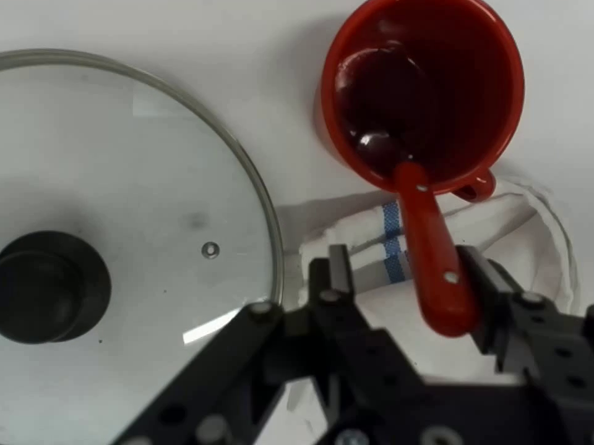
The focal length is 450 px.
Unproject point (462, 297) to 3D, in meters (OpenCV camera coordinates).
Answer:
(0.049, 0.022, 0.133)

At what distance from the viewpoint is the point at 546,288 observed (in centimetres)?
27.7

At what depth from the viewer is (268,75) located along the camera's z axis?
269 millimetres

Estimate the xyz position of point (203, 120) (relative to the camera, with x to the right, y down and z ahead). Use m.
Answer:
(-0.054, -0.060, 0.267)

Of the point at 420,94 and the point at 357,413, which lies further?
the point at 420,94

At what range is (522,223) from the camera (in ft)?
0.917

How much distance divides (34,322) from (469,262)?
193mm

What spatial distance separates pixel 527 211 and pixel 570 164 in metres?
0.050

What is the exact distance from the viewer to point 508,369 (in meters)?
0.120

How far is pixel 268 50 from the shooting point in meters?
0.268

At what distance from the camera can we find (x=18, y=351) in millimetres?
274

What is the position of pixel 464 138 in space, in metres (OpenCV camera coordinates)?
(0.087, -0.043, 0.232)

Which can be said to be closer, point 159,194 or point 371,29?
point 371,29

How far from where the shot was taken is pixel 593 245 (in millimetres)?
299

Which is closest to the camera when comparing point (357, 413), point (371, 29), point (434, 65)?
point (357, 413)

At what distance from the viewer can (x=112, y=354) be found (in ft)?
0.913

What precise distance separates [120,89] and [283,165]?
0.332 ft

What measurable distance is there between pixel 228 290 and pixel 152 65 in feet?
0.455

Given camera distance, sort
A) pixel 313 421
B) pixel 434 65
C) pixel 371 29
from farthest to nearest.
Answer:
1. pixel 313 421
2. pixel 434 65
3. pixel 371 29

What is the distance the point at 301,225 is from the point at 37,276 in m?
0.141

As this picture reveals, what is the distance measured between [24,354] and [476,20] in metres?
0.302

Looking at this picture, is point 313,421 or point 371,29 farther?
point 313,421

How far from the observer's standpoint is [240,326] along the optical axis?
0.362 ft
